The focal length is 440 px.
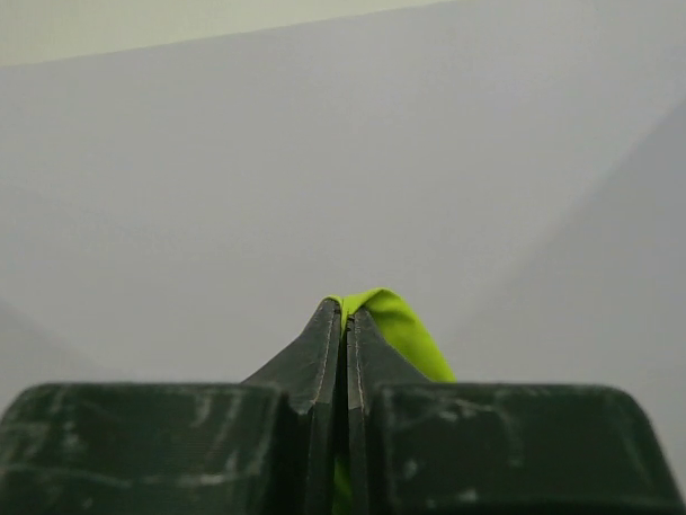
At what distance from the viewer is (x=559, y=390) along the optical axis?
0.03 meters

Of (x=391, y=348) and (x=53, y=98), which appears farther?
(x=53, y=98)

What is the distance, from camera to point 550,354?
0.43 meters

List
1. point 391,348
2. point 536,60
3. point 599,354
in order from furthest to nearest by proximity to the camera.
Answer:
1. point 599,354
2. point 536,60
3. point 391,348

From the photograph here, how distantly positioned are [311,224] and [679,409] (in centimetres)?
42.1

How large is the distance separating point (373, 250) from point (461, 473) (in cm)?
38.9

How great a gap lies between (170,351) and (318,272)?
0.17m

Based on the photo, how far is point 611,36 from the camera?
0.38m

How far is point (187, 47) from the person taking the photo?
1.273ft

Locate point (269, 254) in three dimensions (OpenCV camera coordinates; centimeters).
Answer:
(-6.9, -0.3, 42.1)

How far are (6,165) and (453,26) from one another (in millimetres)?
426

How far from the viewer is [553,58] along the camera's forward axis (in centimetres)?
38.1

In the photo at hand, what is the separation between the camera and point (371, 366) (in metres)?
0.09

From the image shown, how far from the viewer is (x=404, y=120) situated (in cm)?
39.4

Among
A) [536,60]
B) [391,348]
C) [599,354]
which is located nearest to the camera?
[391,348]

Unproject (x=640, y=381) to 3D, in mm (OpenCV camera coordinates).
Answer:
(302, 126, 437)

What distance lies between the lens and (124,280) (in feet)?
1.41

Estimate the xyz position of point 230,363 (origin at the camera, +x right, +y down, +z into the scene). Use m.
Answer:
(-0.112, 0.106, 0.441)

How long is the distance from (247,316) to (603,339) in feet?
1.16

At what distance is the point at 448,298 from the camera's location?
424mm

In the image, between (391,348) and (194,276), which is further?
(194,276)

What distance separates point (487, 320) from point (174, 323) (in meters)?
0.31

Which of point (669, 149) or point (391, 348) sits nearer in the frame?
point (391, 348)
